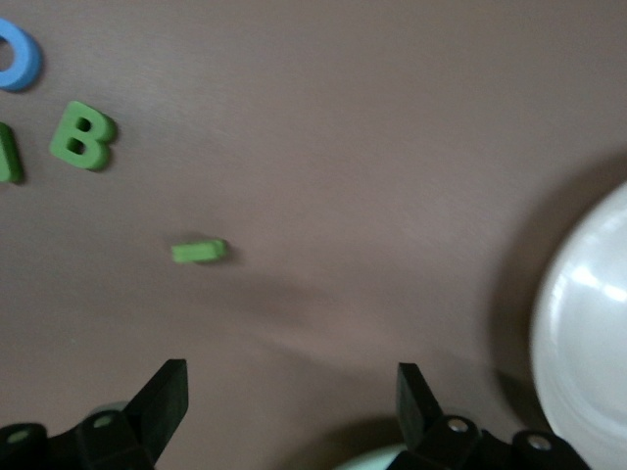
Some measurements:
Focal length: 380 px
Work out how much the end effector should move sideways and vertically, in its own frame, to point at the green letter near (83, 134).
11.2 cm left, 11.4 cm up.
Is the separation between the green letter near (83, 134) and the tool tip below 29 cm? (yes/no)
Yes.
